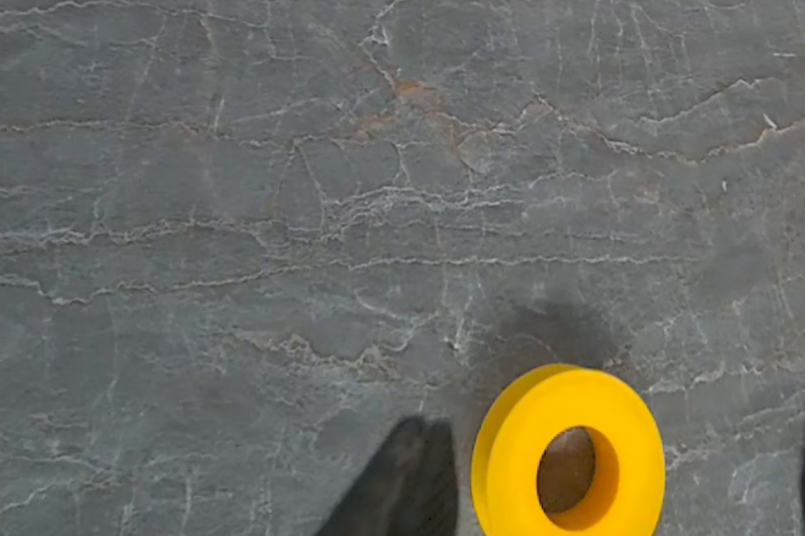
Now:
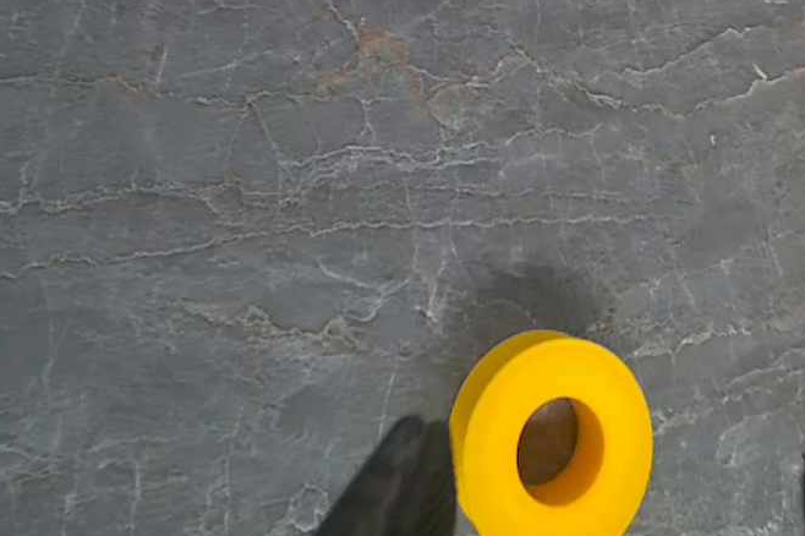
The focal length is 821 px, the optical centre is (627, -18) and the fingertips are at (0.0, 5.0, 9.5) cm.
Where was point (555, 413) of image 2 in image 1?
[573, 442]
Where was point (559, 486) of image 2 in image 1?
[577, 513]
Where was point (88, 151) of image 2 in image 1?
[153, 188]
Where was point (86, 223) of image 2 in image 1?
[149, 254]
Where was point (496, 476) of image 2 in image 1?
[516, 501]
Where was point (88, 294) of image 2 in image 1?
[149, 319]
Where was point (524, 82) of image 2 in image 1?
[546, 129]
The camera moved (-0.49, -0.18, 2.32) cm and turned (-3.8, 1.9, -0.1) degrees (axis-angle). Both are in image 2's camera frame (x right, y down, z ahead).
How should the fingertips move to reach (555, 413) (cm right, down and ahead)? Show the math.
Match in image 1: (573, 442)
Lens distortion: small, but non-square pixels can throw off triangulation
Depth by eye ≈ 26.2 cm
Right of the camera ≈ -2.3 cm
Down from the camera ≈ 12.8 cm
Offset = (right, down, depth) − fingertips = (-2.3, 12.8, 26.2) − (0.0, 5.0, 9.5) = (-2.3, 7.8, 16.7) cm
Between the fingers? no
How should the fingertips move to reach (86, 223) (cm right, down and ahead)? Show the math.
Match in image 1: (149, 254)
Lens distortion: small
Corrected for the turn = (149, 254) rotated by (3.8, -1.9, 0.1) degrees = (121, 199)
Disparity in x = 121 − 86 = 35 px
Pixels from centre = 121 − 627 = -506 px
Depth = (focal length × move right − pixels from centre × move ahead) / disparity = (821 × (-0.49) − (-506) × 2.32) / 35 = (-402.29 − (-1173.92)) / 35 = 771.63 / 35 = 22.0 cm
Right of the camera ≈ -14.6 cm
Down from the camera ≈ 6.0 cm
Offset = (right, down, depth) − fingertips = (-14.6, 6.0, 22.0) − (0.0, 5.0, 9.5) = (-14.6, 1.0, 12.5) cm
Between the fingers? no
